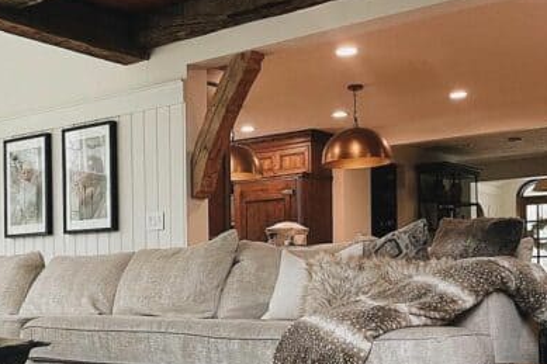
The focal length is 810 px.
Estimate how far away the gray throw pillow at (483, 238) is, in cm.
327.0
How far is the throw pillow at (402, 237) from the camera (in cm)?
333.2
